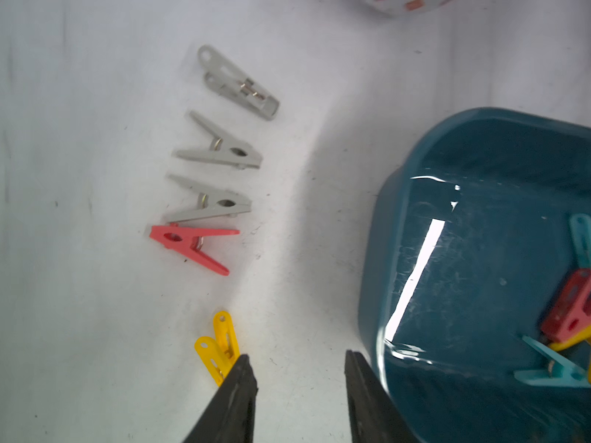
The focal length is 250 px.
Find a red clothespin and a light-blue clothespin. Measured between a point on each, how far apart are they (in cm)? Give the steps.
Red clothespin: pixel (180, 239), depth: about 16.4 cm
Light-blue clothespin: pixel (564, 374), depth: about 18.2 cm
Difference across the image: about 28.9 cm
Depth difference = 18.2 - 16.4 = 1.8 cm
Straight-line distance = sqrt(difference across the image^2 + depth difference^2) = sqrt(28.9^2 + 1.8^2) = 29.0 cm
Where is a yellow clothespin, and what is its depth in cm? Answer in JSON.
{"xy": [217, 351], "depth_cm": 16.9}
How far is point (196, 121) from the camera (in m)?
0.169
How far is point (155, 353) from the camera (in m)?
0.168
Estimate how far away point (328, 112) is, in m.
0.177
